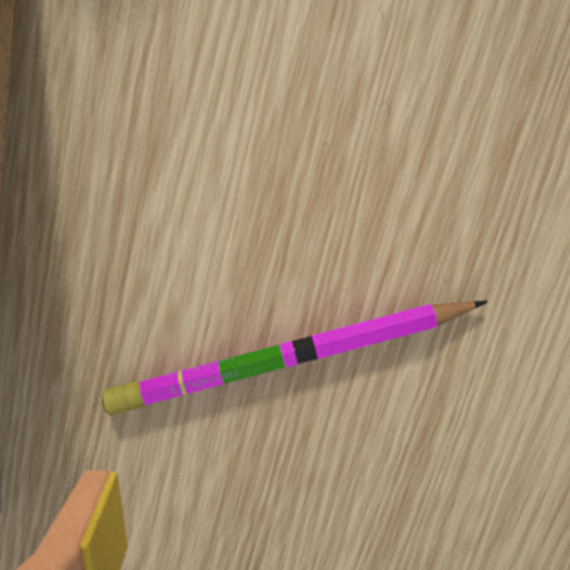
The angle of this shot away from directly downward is 18 degrees.
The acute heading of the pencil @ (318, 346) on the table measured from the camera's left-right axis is 14 degrees.
